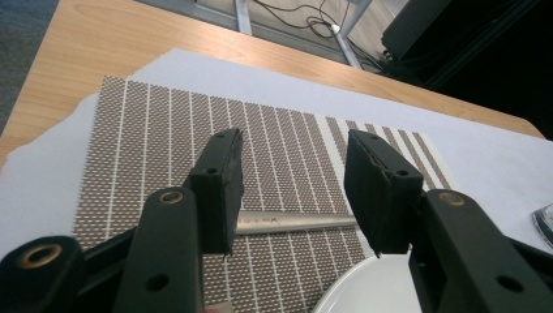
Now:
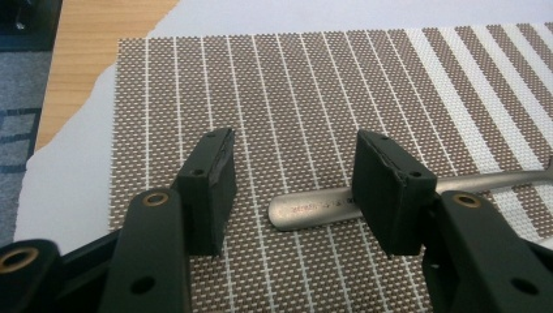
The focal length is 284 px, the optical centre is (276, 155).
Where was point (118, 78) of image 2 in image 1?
[98, 105]
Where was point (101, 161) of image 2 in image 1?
[75, 165]
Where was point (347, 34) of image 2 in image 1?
[276, 109]
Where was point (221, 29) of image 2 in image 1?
[185, 86]
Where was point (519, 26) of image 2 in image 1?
[383, 128]
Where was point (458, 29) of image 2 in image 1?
[347, 122]
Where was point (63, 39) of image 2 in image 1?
[40, 62]
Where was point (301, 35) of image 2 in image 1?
[244, 103]
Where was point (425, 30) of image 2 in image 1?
[327, 118]
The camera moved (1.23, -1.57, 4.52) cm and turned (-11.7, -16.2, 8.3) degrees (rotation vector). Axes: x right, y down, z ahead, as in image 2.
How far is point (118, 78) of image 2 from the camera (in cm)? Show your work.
Match in image 1: (98, 105)
Lens distortion: small
Corrected for the turn = (98, 105) rotated by (11.7, 16.2, -8.3) degrees = (181, 72)
Shift in x = 181 - 118 = 63 px
Pixels from centre = 181 - 276 = -95 px
Depth = (focal length * move right - pixels from centre * move ahead) / shift = (284 * 1.23 - (-95) * 4.52) / 63 = (349.32 - (-429.4)) / 63 = 778.72 / 63 = 12.4 cm
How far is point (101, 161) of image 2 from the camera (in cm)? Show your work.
Match in image 1: (75, 165)
Lens distortion: small
Corrected for the turn = (75, 165) rotated by (11.7, 16.2, -8.3) degrees = (176, 129)
Shift in x = 176 - 101 = 75 px
Pixels from centre = 176 - 276 = -100 px
Depth = (focal length * move right - pixels from centre * move ahead) / shift = (284 * 1.23 - (-100) * 4.52) / 75 = (349.32 - (-452)) / 75 = 801.32 / 75 = 10.7 cm
